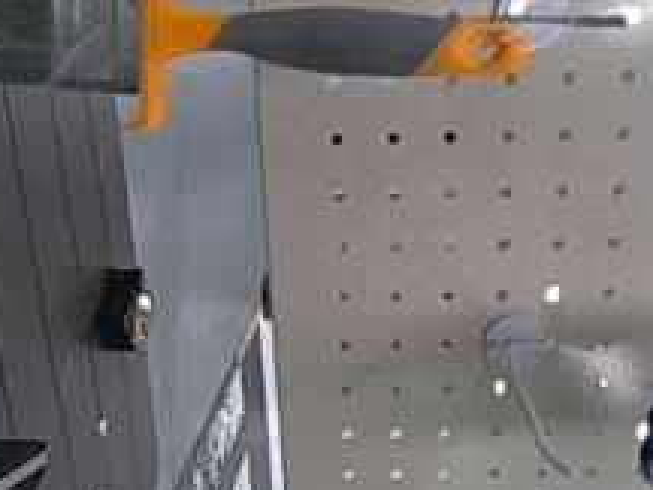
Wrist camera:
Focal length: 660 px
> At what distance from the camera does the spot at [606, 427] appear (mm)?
377mm.
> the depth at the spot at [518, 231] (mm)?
342mm.
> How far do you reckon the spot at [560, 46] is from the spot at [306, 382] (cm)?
22.6cm.
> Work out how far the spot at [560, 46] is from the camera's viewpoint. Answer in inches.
12.2in.
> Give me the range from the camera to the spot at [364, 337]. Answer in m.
0.369m.
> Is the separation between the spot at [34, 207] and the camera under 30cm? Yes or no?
No.
